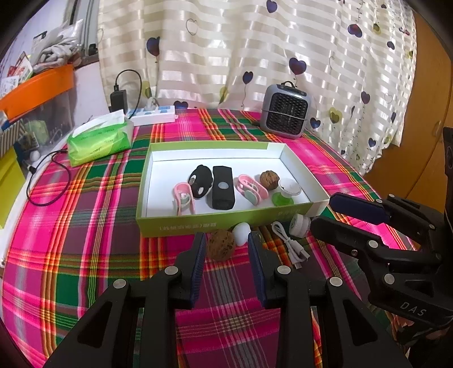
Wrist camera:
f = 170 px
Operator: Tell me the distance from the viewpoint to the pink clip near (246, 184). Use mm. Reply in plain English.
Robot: The pink clip near (246, 184) lies at roughly 234 mm from the camera.
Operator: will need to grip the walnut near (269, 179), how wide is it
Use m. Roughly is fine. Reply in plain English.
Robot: Width-wise, the walnut near (269, 179) comes in at 0.03 m.
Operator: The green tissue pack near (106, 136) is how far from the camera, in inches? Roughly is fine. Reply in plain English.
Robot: The green tissue pack near (106, 136) lies at roughly 10 in from the camera.
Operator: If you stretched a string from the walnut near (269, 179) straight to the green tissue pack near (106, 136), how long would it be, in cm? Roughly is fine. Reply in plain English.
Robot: The real-world distance between the walnut near (269, 179) and the green tissue pack near (106, 136) is approximately 30 cm.
